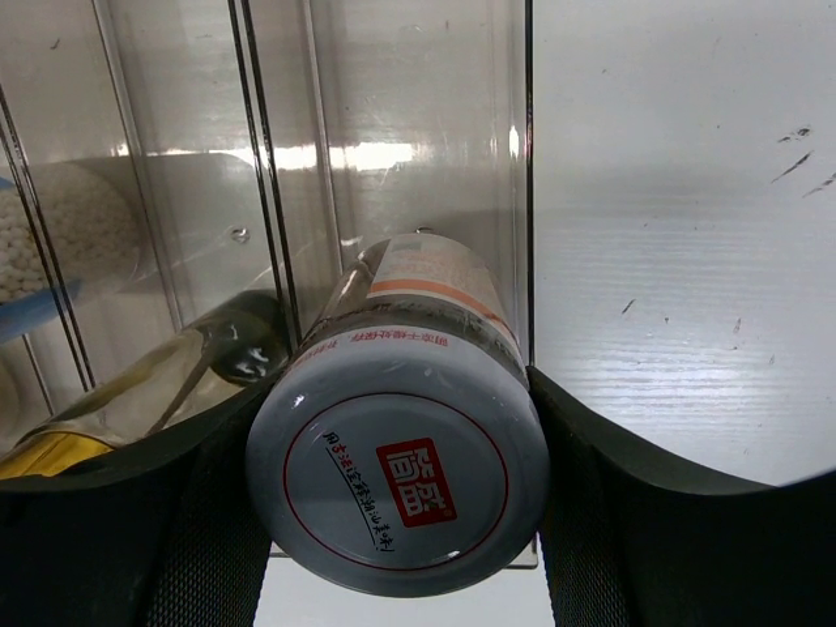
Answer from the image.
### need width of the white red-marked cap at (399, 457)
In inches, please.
2.3 inches.

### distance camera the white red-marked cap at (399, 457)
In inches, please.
3.8 inches.

